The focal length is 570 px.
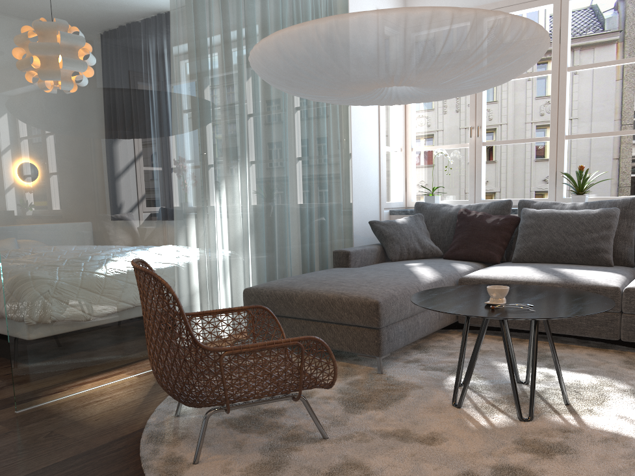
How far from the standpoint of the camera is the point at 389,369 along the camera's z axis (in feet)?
9.97

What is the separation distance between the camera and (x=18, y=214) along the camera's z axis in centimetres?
260

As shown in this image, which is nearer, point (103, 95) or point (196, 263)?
point (103, 95)

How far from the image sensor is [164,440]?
86.6 inches

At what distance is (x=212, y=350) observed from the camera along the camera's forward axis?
6.22ft

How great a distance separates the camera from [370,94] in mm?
3076

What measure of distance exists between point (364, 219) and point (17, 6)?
306 cm

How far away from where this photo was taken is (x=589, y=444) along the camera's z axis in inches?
80.7

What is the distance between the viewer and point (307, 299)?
3200 mm

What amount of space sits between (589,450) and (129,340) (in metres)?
2.26

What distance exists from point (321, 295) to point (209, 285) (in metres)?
0.78

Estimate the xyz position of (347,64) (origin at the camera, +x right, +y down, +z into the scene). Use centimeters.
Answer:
(13, -74, 250)

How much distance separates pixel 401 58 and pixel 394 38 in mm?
115

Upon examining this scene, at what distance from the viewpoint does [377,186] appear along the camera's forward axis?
203 inches

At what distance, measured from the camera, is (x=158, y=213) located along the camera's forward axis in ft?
10.6

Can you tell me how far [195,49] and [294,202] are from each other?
1.25 m

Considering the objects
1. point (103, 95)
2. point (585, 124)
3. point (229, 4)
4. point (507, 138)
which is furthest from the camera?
point (507, 138)

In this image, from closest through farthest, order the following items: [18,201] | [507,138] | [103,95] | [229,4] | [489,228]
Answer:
[18,201] < [103,95] < [229,4] < [489,228] < [507,138]

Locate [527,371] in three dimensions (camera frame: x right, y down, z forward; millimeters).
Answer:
(1004, 639, 2703)

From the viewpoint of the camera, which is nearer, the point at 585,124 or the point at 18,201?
the point at 18,201

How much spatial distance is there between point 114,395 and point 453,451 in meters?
1.67

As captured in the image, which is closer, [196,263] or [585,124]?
[196,263]

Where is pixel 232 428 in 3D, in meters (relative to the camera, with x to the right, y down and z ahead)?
(-0.35, 0.78, 2.30)
